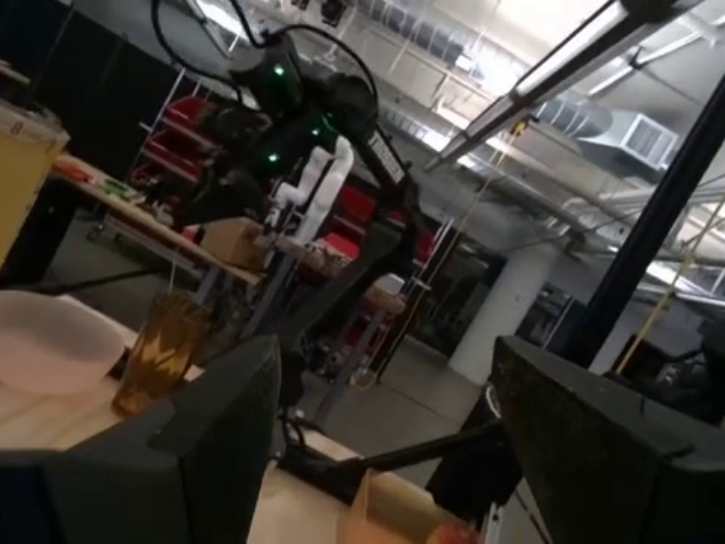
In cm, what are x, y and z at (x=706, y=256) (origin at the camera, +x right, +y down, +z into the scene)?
(323.9, -15.1, 466.4)

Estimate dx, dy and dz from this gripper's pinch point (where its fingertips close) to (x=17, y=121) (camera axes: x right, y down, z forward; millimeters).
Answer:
(-244, -123, 217)

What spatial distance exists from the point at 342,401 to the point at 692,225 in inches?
133.18

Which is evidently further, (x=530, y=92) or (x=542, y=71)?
(x=530, y=92)

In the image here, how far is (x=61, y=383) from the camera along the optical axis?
574 millimetres

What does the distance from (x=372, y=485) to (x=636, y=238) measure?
20.25 inches

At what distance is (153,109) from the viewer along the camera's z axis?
423.8cm

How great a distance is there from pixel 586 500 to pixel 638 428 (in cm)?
1.6

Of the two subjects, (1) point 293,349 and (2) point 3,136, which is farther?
(1) point 293,349

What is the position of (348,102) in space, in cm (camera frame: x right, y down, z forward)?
(-1.7, -19.9, 57.5)

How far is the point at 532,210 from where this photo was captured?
218.26 inches

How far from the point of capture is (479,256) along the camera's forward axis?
5501 millimetres

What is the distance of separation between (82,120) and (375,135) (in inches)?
166.97

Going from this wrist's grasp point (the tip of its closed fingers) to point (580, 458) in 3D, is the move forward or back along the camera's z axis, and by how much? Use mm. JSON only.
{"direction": "back", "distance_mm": 35}

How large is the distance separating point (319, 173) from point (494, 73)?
1792 millimetres

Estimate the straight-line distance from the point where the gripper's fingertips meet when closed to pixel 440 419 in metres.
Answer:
4.878

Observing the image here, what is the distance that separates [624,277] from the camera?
2.265 feet

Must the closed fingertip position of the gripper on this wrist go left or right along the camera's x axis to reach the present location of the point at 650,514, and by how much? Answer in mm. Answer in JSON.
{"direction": "right", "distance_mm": 29}

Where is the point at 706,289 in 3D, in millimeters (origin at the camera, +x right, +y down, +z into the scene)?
(3612, 182, 5198)

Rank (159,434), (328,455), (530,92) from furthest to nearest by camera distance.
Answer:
(530,92) → (328,455) → (159,434)

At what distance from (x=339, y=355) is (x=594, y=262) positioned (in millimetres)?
3434

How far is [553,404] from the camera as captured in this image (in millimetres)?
82

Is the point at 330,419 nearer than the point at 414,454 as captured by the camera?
No

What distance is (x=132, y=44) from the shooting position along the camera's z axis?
4.233 metres

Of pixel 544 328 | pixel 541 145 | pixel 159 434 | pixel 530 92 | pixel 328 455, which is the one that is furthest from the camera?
pixel 544 328

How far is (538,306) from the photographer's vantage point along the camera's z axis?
5564 millimetres

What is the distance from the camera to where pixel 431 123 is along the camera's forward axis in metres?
5.007
